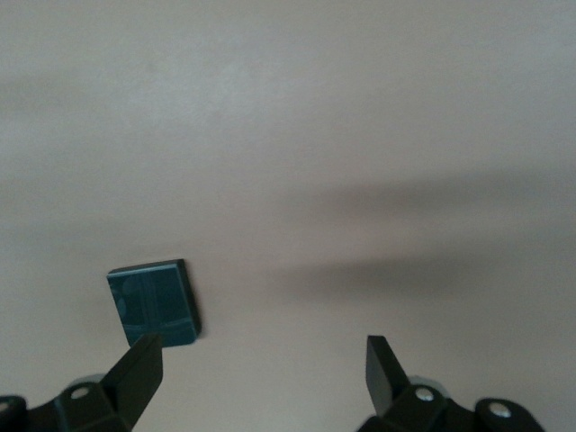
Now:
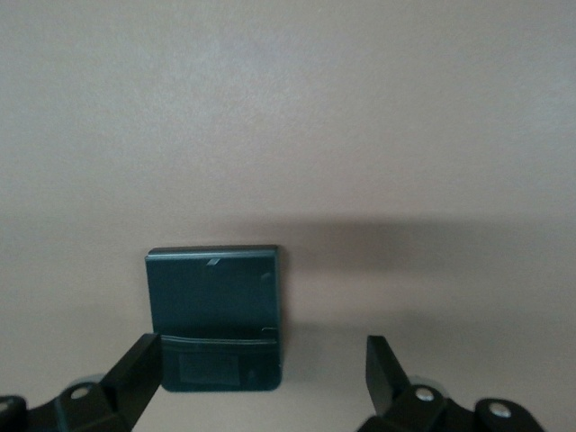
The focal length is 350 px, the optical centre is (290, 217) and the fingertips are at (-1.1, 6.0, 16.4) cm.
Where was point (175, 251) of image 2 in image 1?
[132, 268]
